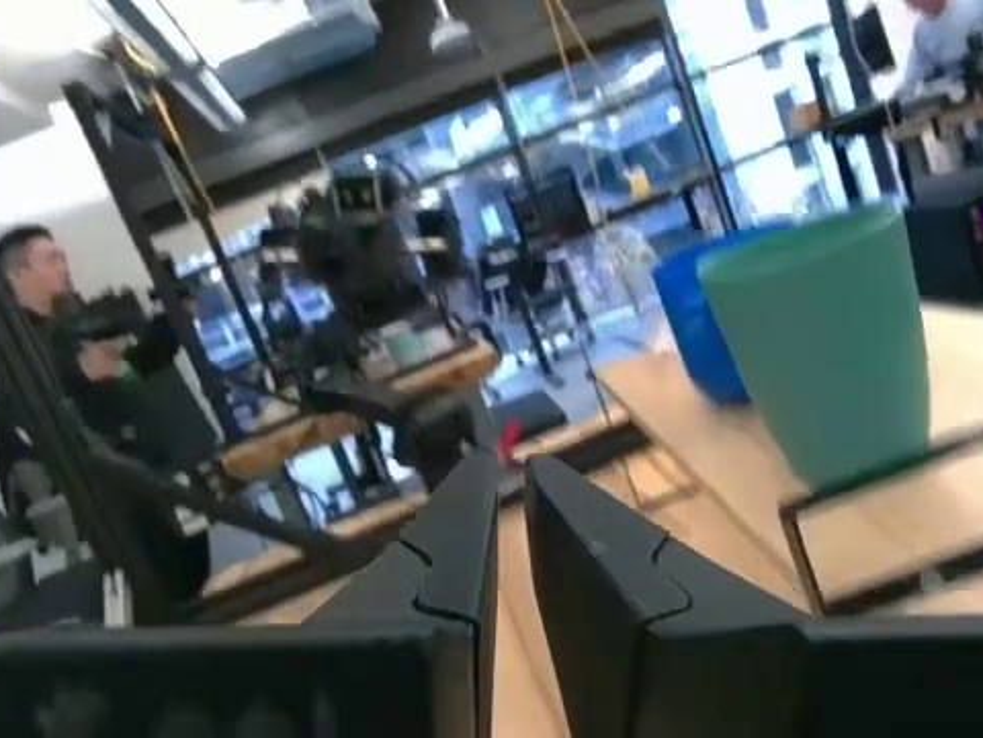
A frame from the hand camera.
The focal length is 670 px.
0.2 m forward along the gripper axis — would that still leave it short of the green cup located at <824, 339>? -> No.
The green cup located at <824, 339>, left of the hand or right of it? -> Right.
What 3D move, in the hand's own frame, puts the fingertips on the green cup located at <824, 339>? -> 0.123 m to the right; 0.021 m down; 0.137 m forward.
